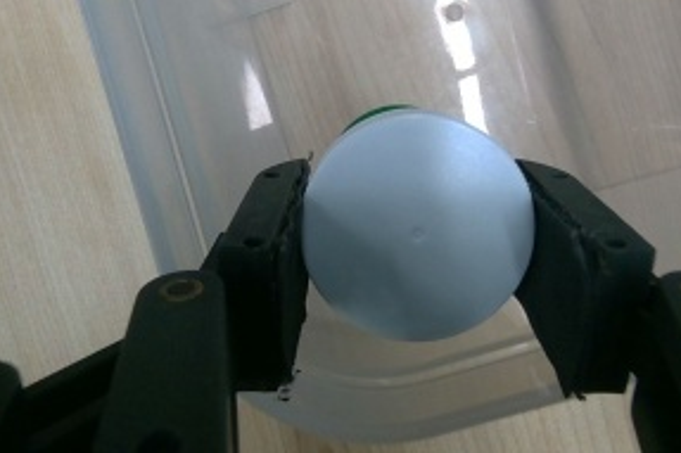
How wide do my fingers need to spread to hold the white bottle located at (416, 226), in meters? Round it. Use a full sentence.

A gripper closing on the white bottle located at (416, 226) needs an opening of about 0.04 meters.

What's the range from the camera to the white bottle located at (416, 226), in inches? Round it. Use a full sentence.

Along the camera's viewing axis, the white bottle located at (416, 226) is 3 inches out.

